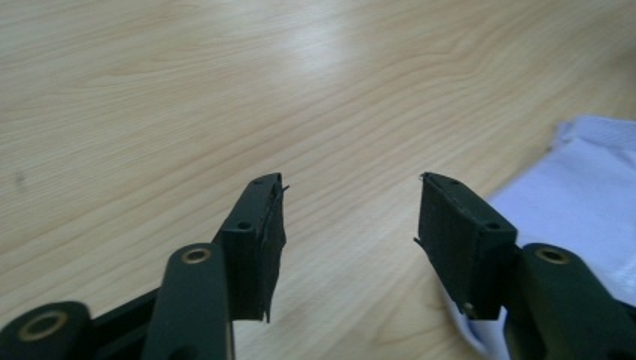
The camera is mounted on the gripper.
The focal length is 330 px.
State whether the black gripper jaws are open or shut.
Open
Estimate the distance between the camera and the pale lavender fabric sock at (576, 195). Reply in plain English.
The estimated depth of the pale lavender fabric sock at (576, 195) from the camera is 17.9 cm.
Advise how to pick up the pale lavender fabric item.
Pinch a fold and lift gently
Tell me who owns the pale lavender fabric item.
Can't tell from the photo
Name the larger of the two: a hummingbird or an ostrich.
An ostrich is much larger than a hummingbird.
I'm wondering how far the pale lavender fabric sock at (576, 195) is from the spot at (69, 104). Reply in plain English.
A string stretched from the spot at (69, 104) to the pale lavender fabric sock at (576, 195) would measure 31.0 cm.
